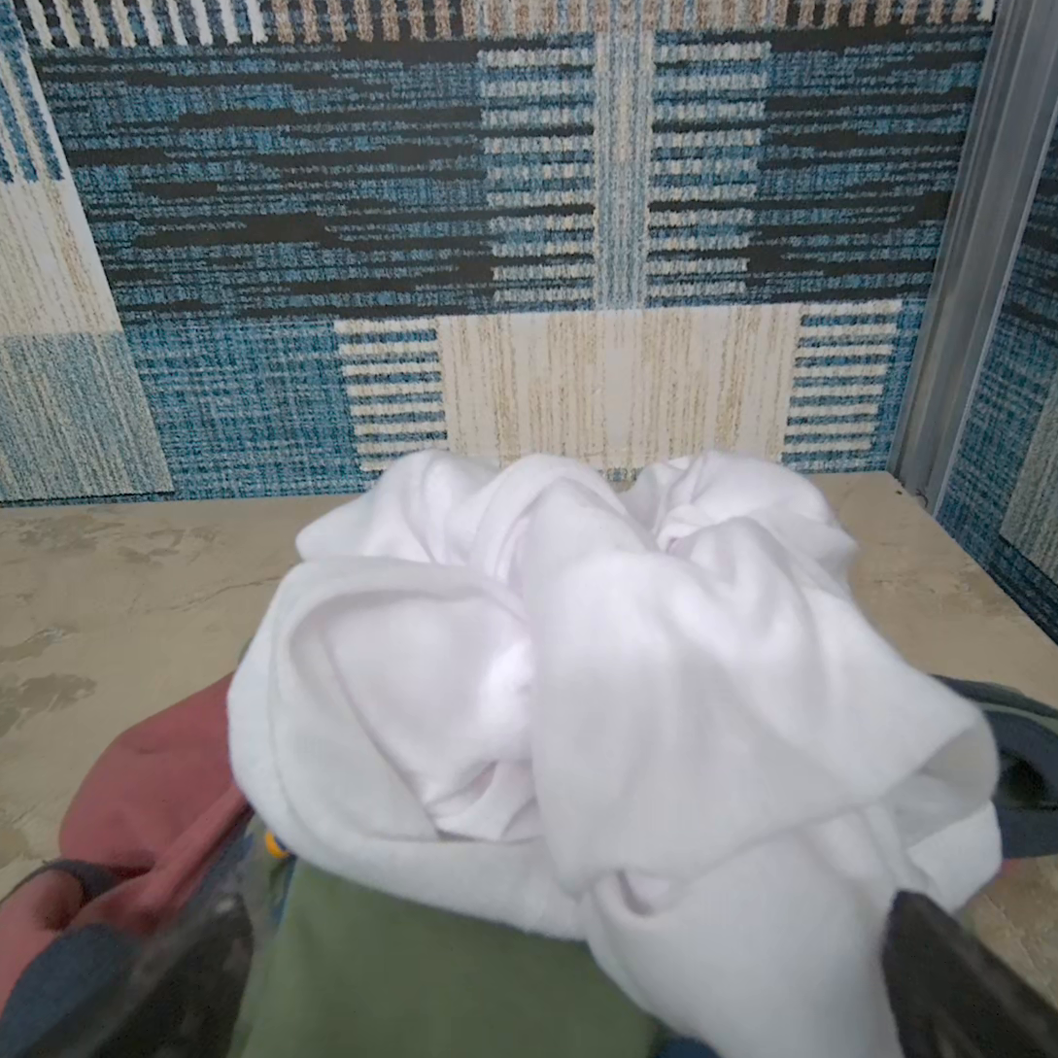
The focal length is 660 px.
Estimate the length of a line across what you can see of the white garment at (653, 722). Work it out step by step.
Physical span ≈ 18.6 cm
Edges: (303, 530), (969, 895)
Span in pixels = √((969 - 303)² + (895 - 530)²) = 759 px
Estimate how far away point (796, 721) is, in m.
0.11
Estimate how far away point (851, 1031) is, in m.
0.09
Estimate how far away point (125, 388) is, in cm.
46.3
